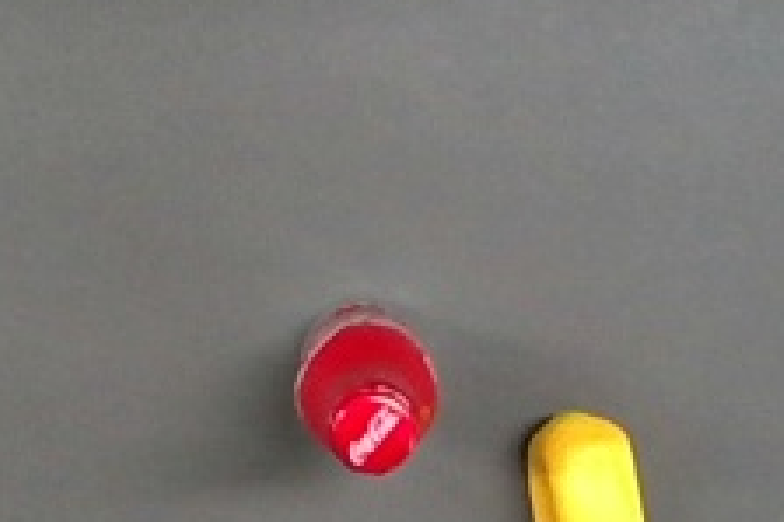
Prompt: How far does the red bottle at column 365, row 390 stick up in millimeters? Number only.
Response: 184

